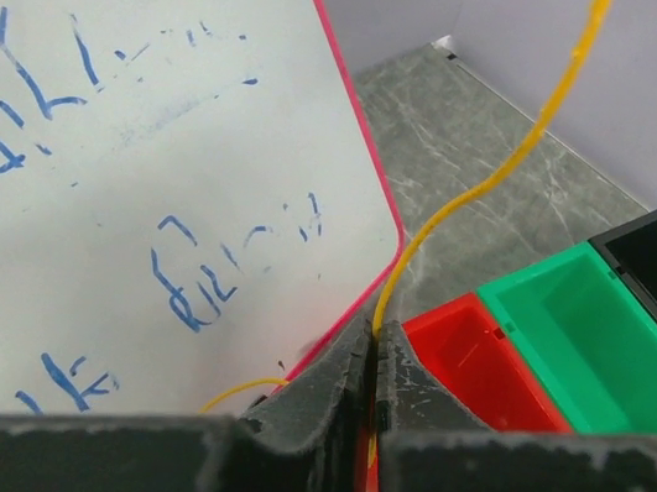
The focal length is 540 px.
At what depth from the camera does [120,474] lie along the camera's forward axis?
34 mm

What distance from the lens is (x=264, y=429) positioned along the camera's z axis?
0.074m

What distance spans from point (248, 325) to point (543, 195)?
14.46 inches

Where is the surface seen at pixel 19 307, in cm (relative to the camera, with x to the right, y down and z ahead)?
(-12.8, 2.6, 24.0)

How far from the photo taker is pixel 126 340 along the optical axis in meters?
0.272

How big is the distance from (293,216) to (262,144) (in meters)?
0.049

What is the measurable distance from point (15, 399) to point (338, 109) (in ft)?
0.770

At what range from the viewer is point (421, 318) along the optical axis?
338 mm

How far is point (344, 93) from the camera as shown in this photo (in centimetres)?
35.4

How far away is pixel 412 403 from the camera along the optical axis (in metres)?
0.085

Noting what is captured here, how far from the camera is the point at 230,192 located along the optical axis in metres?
0.304

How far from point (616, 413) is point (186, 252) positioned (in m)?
0.352

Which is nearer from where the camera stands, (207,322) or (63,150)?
(63,150)

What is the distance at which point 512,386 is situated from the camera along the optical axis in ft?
1.096

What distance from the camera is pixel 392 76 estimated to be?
616 mm

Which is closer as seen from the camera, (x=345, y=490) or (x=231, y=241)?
(x=345, y=490)

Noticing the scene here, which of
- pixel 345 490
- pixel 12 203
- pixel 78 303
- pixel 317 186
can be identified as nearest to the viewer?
pixel 345 490

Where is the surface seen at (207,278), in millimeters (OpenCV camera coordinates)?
(-64, 18, 299)

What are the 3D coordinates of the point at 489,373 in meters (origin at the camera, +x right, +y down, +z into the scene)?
(0.110, 0.088, 0.352)

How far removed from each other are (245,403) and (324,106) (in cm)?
18.9

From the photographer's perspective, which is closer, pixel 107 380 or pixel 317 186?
pixel 107 380

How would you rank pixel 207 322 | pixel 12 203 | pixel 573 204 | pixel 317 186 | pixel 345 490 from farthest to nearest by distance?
pixel 573 204 → pixel 317 186 → pixel 207 322 → pixel 12 203 → pixel 345 490

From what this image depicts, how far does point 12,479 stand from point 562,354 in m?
0.454
